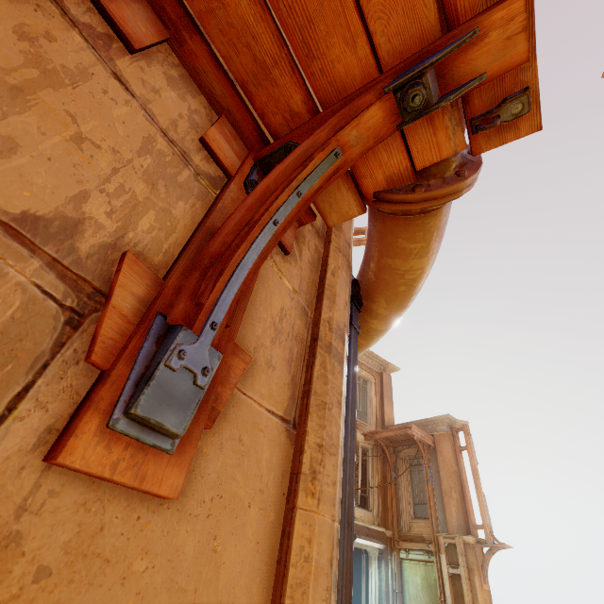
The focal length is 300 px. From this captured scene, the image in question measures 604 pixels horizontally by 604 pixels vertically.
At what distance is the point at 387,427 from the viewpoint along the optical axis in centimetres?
1584

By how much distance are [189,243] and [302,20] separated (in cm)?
100

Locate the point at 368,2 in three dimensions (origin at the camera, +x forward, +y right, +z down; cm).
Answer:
(113, 25, -112)

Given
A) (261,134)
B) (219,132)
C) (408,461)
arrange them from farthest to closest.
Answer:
(408,461)
(261,134)
(219,132)

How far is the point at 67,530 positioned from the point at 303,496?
77 cm

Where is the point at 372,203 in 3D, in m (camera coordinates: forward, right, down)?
(1.72, 0.40, -0.56)

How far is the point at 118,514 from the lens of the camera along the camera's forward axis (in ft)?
2.30

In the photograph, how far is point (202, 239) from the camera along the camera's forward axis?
1.08 m

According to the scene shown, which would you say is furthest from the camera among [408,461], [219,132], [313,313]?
[408,461]

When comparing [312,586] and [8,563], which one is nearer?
[8,563]

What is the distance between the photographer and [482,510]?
1146cm

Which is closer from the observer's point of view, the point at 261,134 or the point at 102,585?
the point at 102,585

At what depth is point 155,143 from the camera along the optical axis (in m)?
1.10

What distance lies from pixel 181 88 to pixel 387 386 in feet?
60.2

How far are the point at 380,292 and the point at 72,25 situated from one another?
2052 mm

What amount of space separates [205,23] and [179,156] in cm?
58

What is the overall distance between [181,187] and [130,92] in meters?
0.35

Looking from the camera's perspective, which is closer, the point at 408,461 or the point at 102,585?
the point at 102,585

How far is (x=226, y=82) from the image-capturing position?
1.39 metres

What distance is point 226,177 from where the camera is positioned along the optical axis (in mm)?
1425

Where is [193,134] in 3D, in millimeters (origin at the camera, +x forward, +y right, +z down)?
(1303, -466, -723)

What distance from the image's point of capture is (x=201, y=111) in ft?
4.57

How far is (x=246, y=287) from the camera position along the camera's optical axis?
113 centimetres
